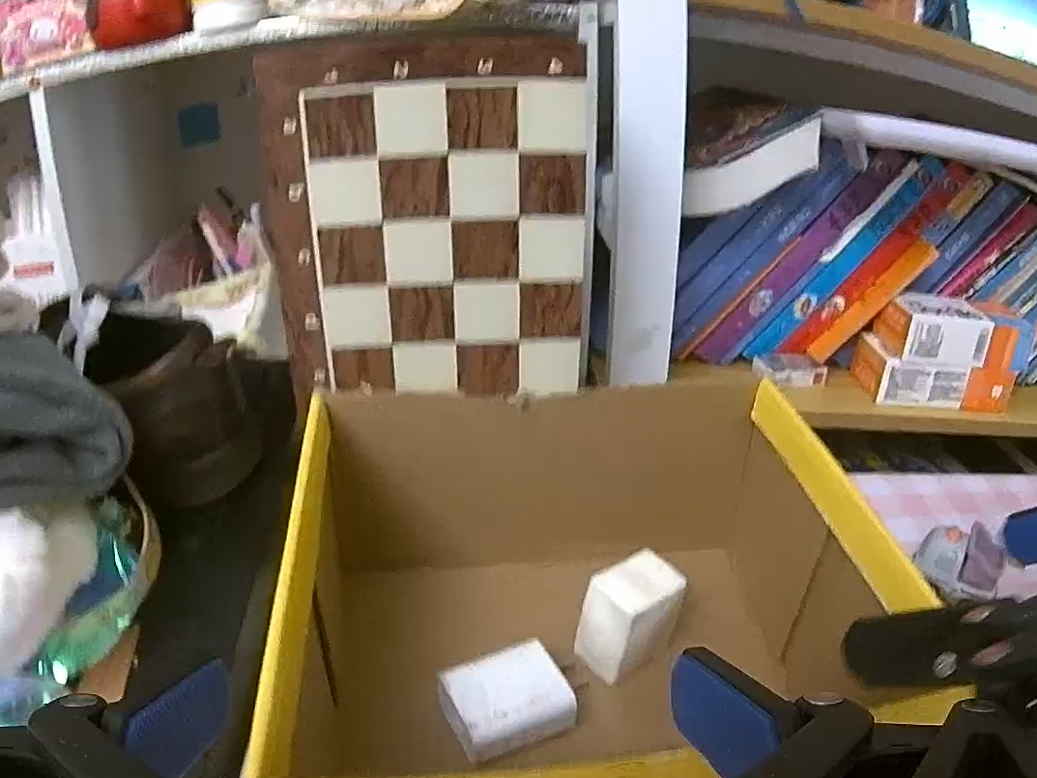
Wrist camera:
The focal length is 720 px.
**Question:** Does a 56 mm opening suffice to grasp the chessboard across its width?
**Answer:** no

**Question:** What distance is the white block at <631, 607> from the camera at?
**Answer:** Somewhere near 315 mm.

